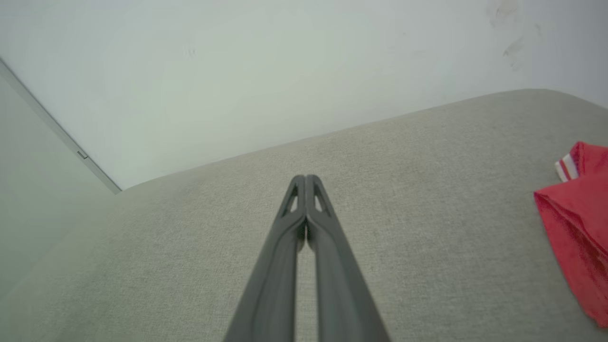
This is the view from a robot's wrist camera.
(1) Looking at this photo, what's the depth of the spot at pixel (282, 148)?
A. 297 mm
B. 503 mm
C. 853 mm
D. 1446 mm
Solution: B
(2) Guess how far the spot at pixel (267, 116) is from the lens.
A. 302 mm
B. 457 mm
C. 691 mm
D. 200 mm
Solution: C
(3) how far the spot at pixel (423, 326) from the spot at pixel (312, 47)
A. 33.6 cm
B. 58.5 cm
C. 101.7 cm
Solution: B
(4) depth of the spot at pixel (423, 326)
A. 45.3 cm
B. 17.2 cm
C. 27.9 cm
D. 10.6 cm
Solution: B
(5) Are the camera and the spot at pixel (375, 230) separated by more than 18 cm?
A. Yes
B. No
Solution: A
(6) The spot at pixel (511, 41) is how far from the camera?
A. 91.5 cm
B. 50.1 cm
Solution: B
